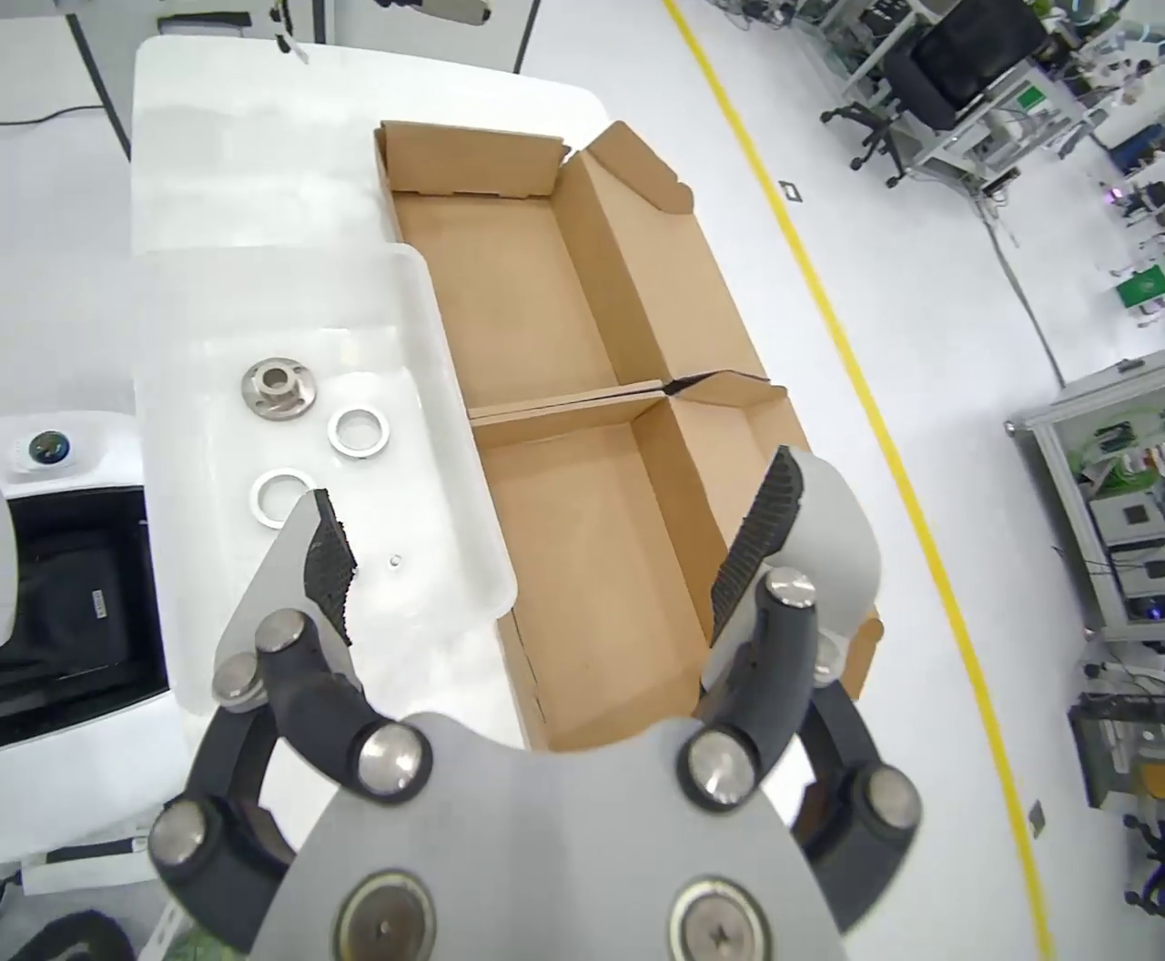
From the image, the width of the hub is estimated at 2.1 in.
